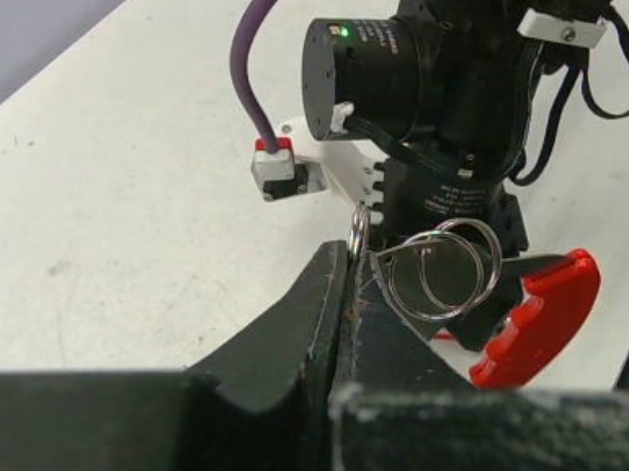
[request] For the spot at (151, 22) and the spot at (296, 144), which is farther from the camera?
[reply] the spot at (151, 22)
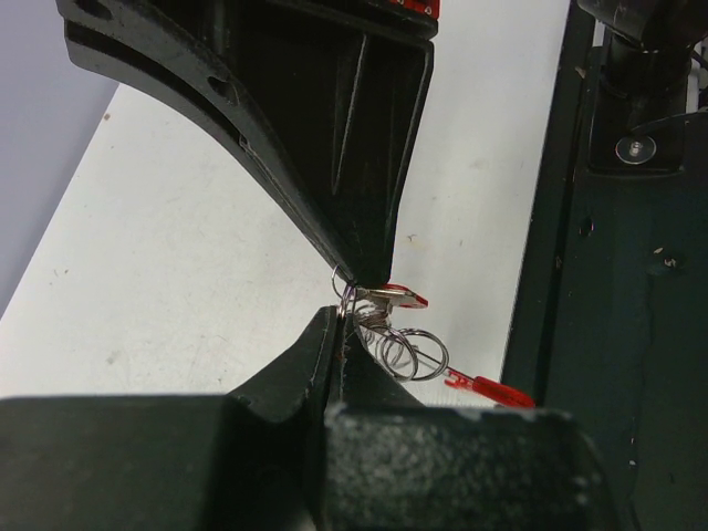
[request] For the spot at (642, 183) and the spot at (334, 240), which is farther from the camera?
[reply] the spot at (642, 183)
